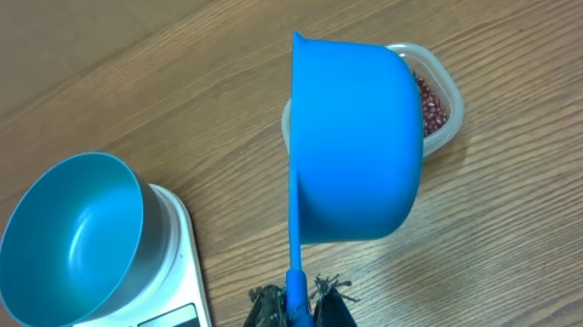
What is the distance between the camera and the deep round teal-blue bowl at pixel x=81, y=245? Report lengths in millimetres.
Estimated at 439 millimetres.

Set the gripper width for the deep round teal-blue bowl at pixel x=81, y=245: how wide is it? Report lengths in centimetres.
Just about 17 centimetres.

